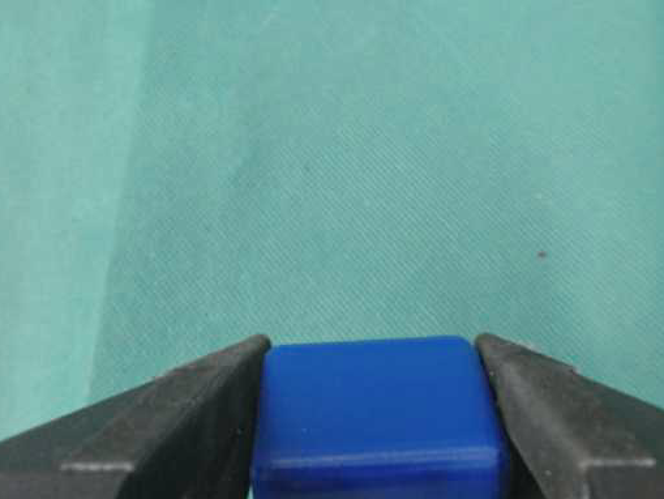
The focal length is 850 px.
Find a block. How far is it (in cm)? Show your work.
Location: (377, 452)
Edges: (252, 475), (506, 473)
Span in the image = sqrt((506 - 252)^2 + (475 - 473)^2) = 254 px
Real span: about 3.5 cm
Depth = focal length * real span / span in the image = 850 * 3.5 / 254 = 11.7 cm
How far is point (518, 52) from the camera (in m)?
0.25
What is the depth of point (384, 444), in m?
0.12
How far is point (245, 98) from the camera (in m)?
0.25
